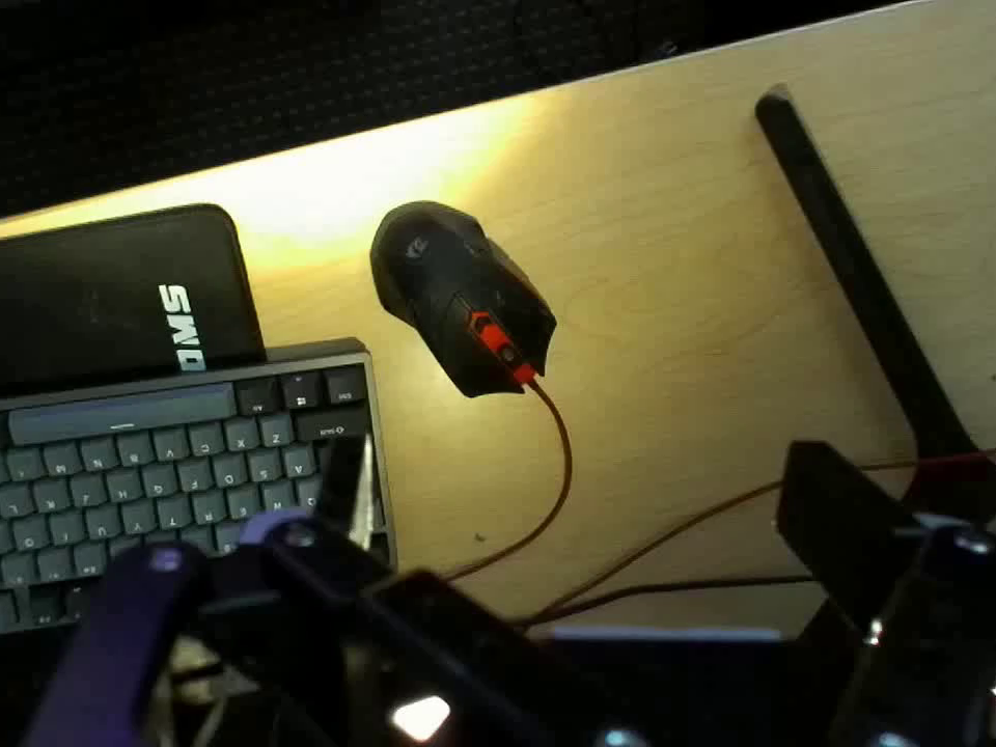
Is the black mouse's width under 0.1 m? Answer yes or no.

yes

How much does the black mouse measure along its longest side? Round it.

Approximately 0.12 m.

